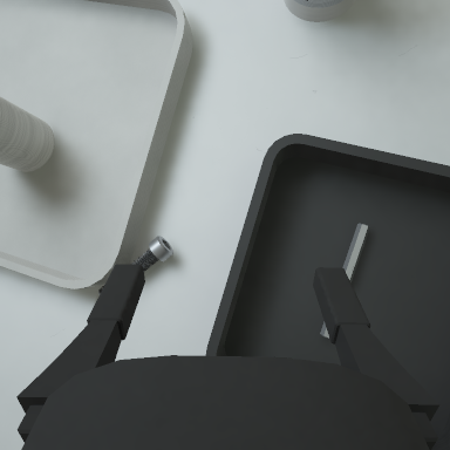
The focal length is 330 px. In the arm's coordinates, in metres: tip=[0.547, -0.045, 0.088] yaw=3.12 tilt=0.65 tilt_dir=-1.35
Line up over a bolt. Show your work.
Bolt: pixel (152, 254)
Spot straight below the gripper: (260, 266)
Gap right in the picture: about -0.081 m
Gap up in the picture: about 0.007 m
Picture right, in the arm's axes = (cos(yaw), sin(yaw)) = (cos(3.12), sin(3.12)) = (-1.000, 0.022)
Picture up, in the arm's axes = (-sin(yaw), cos(yaw)) = (-0.022, -1.000)
Move = gap right * picture right + gap up * picture up = -0.081 * (-1.000, 0.022) + 0.007 * (-0.022, -1.000) = (0.081, -0.009) m
Target = tip + move = (0.547, -0.045) + (0.081, -0.009) = (0.628, -0.054) m
Length of the move = sqrt(0.081^2 + (-0.009)^2) = 0.081 m
Already lined up (within 0.02 m)? 0.081 >= 0.02, so no
